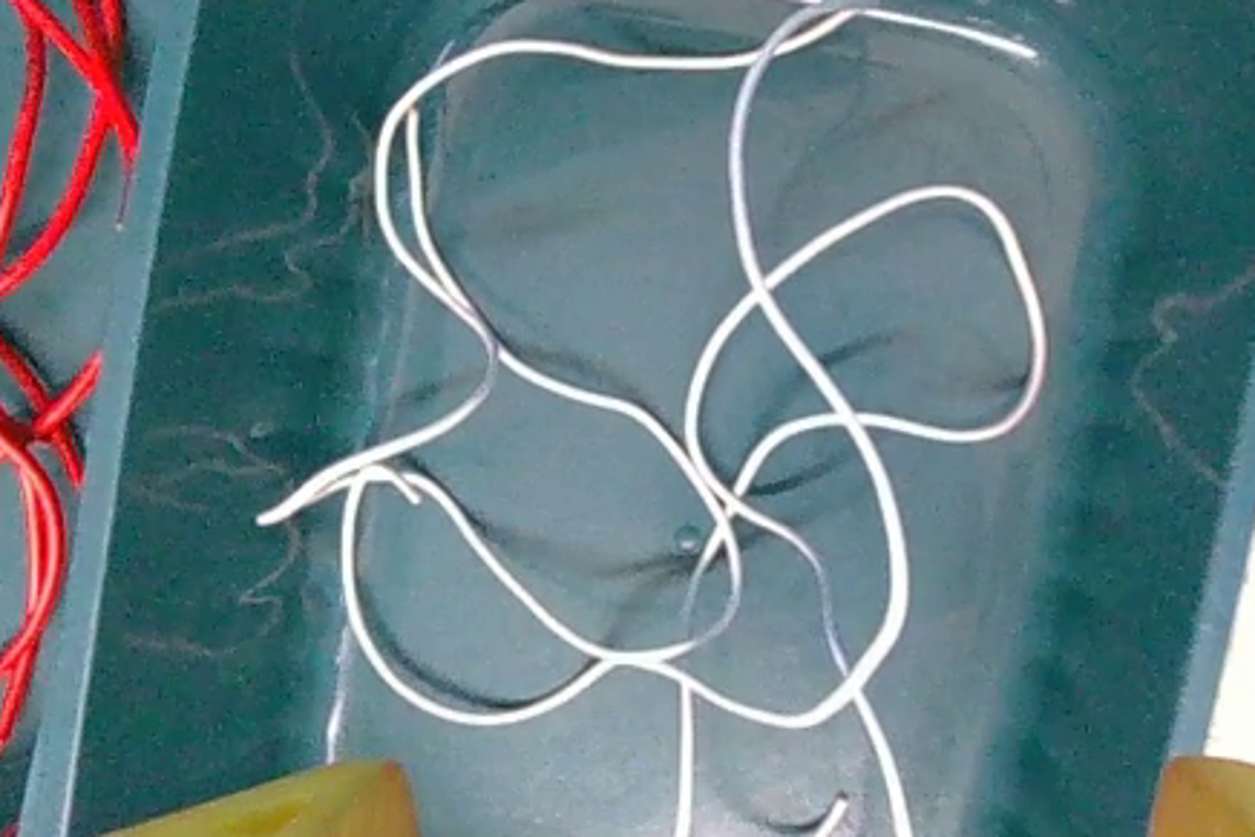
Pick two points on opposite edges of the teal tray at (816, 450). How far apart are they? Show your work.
Real span ≈ 16.3 cm
Endpoints: (114, 326), (1251, 528)
Apparent span = √((1251 − 114)² + (528 − 326)²) = 1155 px
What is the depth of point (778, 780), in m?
0.222
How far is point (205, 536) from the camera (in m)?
0.186
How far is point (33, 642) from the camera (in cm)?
23.3
